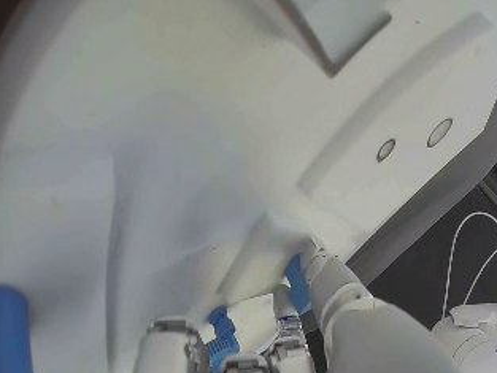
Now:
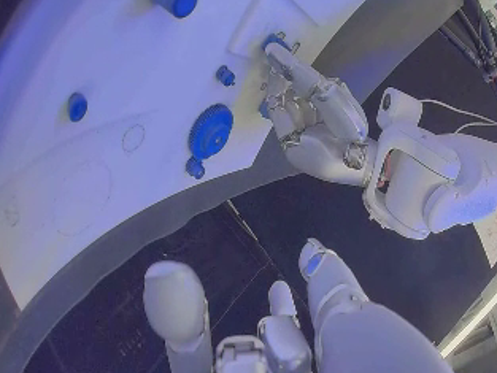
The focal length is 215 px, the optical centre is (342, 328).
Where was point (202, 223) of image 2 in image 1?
hidden
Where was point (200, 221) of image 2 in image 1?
hidden
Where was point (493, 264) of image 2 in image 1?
out of view
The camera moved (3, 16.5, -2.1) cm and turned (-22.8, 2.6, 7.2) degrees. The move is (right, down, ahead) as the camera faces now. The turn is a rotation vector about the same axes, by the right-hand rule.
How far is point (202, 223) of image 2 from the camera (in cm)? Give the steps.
In image 1: hidden, so can't triangulate
Depth by eye ≈ 73.4 cm
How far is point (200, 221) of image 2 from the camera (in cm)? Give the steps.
In image 1: hidden, so can't triangulate
Depth by eye ≈ 72.8 cm
